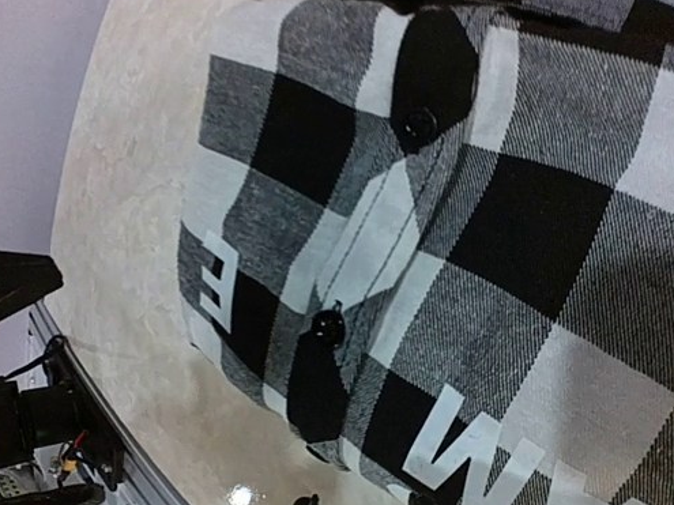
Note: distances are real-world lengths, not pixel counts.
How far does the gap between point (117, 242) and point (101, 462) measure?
218mm

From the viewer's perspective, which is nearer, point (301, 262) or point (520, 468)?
point (520, 468)

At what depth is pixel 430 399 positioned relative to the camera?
0.424ft

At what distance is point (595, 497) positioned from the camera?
9.6 centimetres

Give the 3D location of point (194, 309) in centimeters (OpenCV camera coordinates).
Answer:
(-6.5, 2.6, 20.5)

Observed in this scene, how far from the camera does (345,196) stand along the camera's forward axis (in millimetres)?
153

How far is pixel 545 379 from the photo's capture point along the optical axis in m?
0.108

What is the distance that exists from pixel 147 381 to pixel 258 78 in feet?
0.908

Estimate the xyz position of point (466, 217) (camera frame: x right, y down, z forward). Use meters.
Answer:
(0.038, -0.011, 0.134)

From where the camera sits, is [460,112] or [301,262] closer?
[460,112]

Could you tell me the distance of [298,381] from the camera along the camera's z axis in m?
0.157

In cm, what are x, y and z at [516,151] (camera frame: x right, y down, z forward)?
(5.3, -3.1, 13.0)

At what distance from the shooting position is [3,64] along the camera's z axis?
0.405m

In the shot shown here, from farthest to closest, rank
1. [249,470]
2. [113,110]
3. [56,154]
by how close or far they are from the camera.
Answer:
[56,154] → [113,110] → [249,470]

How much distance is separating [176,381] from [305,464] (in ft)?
0.424

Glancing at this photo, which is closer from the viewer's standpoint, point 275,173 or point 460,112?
point 460,112

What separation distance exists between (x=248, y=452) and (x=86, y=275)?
0.268m

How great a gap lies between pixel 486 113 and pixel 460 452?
9.9 centimetres

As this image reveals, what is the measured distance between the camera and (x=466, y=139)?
13.4cm

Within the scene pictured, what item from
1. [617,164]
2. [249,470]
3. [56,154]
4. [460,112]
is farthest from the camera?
[56,154]

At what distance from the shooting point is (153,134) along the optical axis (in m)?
0.345

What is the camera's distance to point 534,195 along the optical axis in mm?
122
